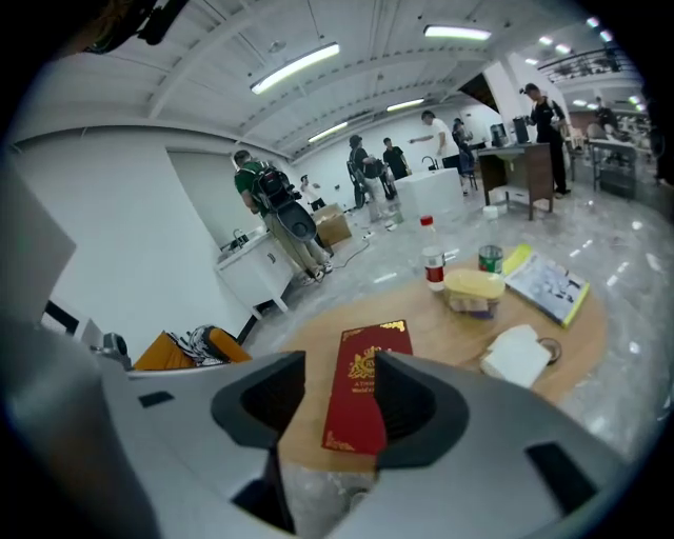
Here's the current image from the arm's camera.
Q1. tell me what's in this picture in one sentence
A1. a gripper is held over a round wooden table with a dark red box with gold lettering, a bottle, a can, a lidded container and a book on it, while several people stand around a bright white room behind.

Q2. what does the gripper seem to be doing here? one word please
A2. grasping

Q3. how far away is the book at (365, 392) from the camera in this shot
[metres]
A3. 0.26

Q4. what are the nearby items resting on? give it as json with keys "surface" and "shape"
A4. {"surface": "wooden table", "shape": "round"}

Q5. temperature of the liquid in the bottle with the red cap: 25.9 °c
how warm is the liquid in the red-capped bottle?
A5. 25.9 °c

